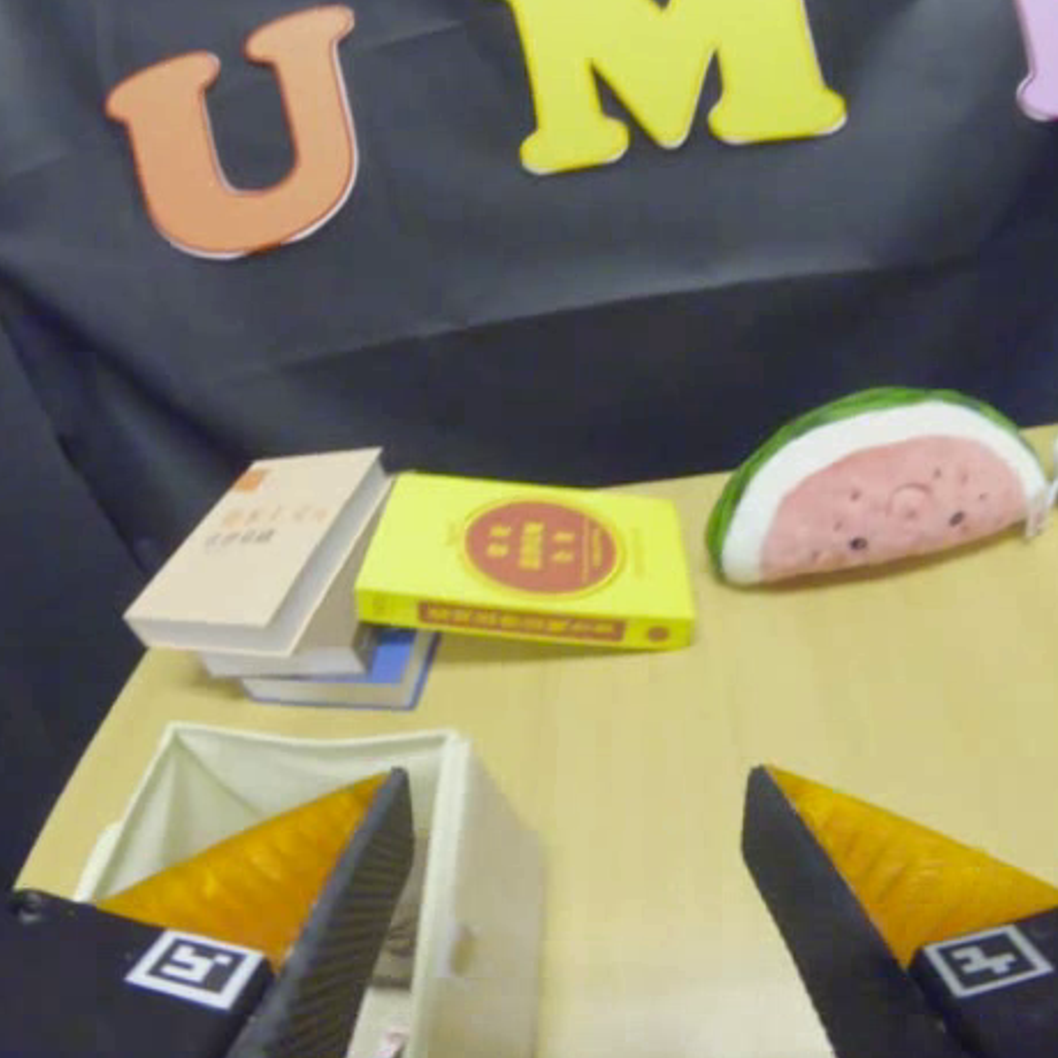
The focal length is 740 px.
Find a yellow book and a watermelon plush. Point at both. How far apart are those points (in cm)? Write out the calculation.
Yellow book: at (518, 562), depth ≈ 60.1 cm
Watermelon plush: at (898, 474), depth ≈ 56.9 cm
Offset in the image plane ≈ 31.9 cm
Depth offset = 60.1 - 56.9 = 3.2 cm
Straight-line distance = √(offset in the image plane² + depth offset²) = √(31.9² + 3.2²) = 32.1 cm
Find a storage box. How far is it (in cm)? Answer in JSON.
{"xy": [233, 780], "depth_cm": 38.2}
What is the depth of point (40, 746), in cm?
73.3
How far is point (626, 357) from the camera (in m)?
0.86
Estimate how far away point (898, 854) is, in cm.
9.9
